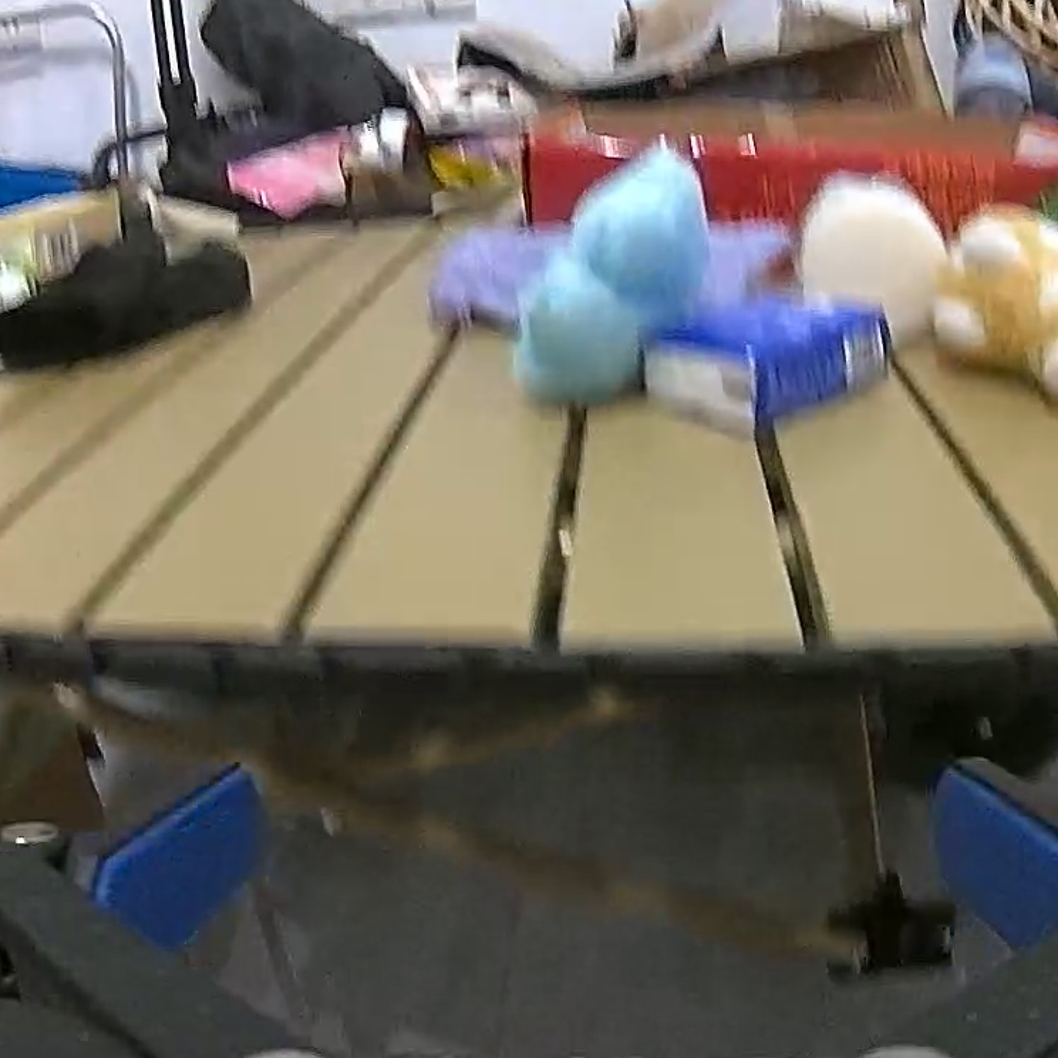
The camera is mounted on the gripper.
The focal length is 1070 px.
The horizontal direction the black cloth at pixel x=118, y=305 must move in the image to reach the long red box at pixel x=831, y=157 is right.
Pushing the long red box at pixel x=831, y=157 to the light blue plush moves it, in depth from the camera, closer
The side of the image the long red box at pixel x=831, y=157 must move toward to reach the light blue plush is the left.
